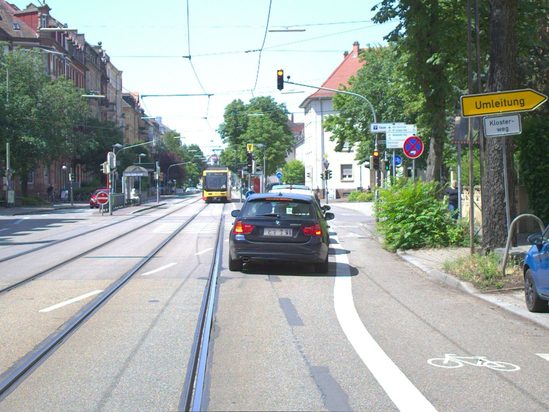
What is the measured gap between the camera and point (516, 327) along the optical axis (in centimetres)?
1371

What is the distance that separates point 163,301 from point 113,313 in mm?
1628

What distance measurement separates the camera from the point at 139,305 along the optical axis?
15015 millimetres

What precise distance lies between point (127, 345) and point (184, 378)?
2122 millimetres

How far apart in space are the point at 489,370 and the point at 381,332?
2433mm

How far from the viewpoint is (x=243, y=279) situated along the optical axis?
756 inches

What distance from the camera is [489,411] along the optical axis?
810 centimetres

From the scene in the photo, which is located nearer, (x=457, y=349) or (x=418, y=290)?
(x=457, y=349)

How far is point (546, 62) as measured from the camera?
33.4 meters

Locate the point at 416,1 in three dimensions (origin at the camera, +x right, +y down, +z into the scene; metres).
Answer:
(3.39, -4.85, 28.11)

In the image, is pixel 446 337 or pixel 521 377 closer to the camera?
pixel 521 377

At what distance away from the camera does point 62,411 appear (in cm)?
794

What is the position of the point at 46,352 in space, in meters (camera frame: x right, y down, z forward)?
(-2.09, 1.34, 10.78)

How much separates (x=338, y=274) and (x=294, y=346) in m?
9.44

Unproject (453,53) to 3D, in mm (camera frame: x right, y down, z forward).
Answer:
(4151, -3526, 27368)

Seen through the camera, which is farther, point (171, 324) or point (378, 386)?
point (171, 324)

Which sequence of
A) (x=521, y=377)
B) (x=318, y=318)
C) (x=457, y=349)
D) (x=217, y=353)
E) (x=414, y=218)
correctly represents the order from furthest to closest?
1. (x=414, y=218)
2. (x=318, y=318)
3. (x=457, y=349)
4. (x=217, y=353)
5. (x=521, y=377)

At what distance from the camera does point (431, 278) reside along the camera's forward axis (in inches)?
810

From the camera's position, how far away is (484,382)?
9.44 m

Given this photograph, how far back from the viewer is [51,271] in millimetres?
20995

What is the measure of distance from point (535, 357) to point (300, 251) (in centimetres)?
899

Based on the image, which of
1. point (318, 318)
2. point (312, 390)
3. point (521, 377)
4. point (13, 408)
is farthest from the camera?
point (318, 318)

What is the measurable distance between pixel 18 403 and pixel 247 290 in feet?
29.8
